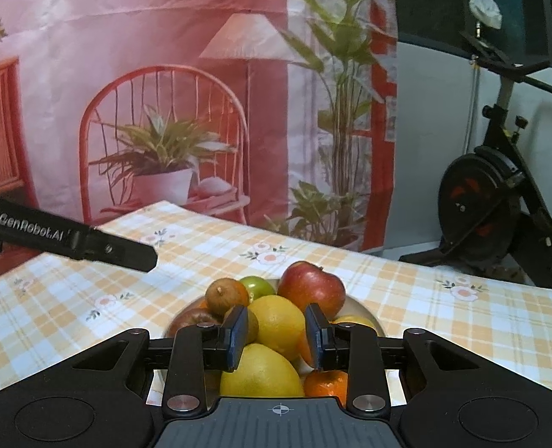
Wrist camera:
Q1. Determine whether point <483, 123> or point <495, 63> is closer to the camera. Tell me briefly.
A1. Point <495, 63>, by the look of it.

Q2. For my depth test, please say which of point <40, 339> and point <368, 268> is the farther object. Tell me briefly.
A2. Farther: point <368, 268>

Q3. Tell me how far into the scene point <535, 238> sits, measured from the camera. Tell me briefly.
A3. Somewhere near 82.5 cm.

